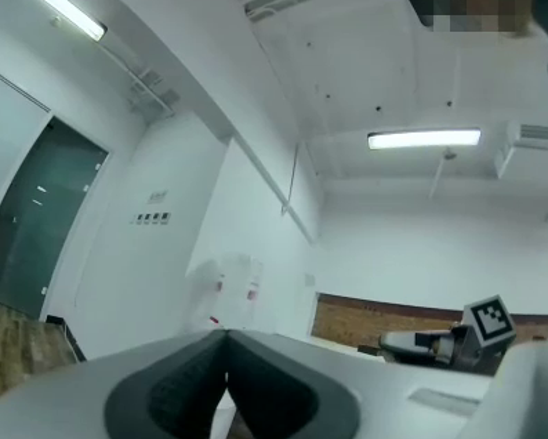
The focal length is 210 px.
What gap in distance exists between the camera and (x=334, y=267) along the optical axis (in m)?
2.886

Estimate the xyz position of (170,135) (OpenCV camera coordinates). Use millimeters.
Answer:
(-1037, -893, 1909)

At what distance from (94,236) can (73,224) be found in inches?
11.00

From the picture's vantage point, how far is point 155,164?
1.770 m

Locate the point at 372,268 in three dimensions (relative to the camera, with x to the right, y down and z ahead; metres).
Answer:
(1.307, 0.625, 2.692)

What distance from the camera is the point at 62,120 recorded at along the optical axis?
142.9 cm

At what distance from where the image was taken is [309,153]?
2.703 meters

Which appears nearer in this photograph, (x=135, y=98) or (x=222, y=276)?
(x=222, y=276)

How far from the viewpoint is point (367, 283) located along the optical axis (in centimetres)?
263.2

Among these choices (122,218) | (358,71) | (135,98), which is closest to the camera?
(122,218)

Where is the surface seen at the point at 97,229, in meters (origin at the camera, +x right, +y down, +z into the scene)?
(-1.982, 0.099, 1.826)

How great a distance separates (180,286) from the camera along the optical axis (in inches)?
39.26

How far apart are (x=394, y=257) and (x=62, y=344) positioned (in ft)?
12.261

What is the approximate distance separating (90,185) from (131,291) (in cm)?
164.3

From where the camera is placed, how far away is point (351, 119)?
7.659ft

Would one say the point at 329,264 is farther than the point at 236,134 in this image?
Yes

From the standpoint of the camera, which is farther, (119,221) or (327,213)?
(327,213)

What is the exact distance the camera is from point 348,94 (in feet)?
6.820

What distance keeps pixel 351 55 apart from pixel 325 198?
6.724 feet

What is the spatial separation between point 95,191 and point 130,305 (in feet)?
5.284

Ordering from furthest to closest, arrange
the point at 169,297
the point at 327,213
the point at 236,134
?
the point at 327,213 > the point at 236,134 > the point at 169,297

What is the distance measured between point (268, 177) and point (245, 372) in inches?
67.46

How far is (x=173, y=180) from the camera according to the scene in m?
1.466
